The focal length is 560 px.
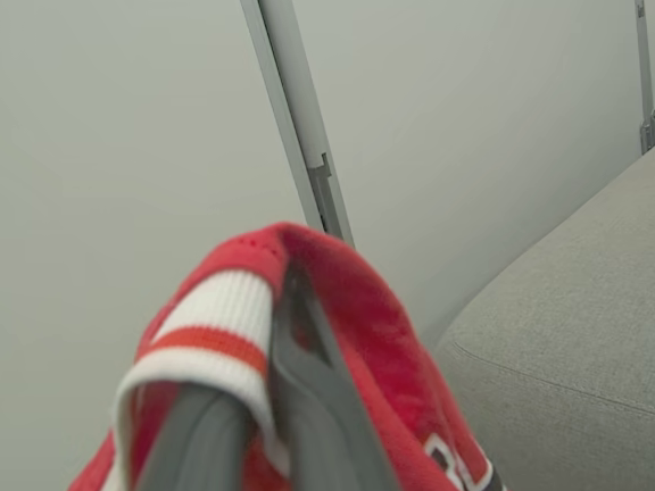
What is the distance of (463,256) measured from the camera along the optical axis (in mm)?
1036

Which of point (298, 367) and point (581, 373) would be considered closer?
point (298, 367)

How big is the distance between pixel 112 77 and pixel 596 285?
1.755 ft

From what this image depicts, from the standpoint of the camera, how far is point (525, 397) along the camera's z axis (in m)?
0.51

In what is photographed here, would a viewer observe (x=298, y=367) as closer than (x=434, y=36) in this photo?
Yes

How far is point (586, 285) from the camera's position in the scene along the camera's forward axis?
575 mm

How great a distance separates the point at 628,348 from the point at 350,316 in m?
0.45

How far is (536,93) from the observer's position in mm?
1136

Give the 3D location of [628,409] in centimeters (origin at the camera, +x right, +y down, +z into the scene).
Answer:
(23.4, 12.8, 45.2)

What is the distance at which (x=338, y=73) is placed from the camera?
0.78 m

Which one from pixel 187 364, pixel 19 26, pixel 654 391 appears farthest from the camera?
pixel 19 26

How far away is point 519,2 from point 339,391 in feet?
3.77

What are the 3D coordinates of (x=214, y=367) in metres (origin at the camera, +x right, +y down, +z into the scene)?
(-0.015, 0.016, 0.070)

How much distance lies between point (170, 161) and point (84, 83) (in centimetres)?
12.3

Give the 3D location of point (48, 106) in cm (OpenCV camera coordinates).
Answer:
(-27.5, -13.8, 52.4)

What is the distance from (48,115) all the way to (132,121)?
88mm

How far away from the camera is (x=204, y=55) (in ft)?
2.08

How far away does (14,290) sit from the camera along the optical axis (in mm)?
518

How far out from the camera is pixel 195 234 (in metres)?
0.65

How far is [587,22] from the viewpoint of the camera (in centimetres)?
124.7

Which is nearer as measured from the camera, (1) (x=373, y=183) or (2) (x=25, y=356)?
(2) (x=25, y=356)

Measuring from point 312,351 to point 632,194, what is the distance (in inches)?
29.74

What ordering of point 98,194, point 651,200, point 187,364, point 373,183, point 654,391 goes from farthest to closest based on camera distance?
point 373,183, point 651,200, point 98,194, point 654,391, point 187,364
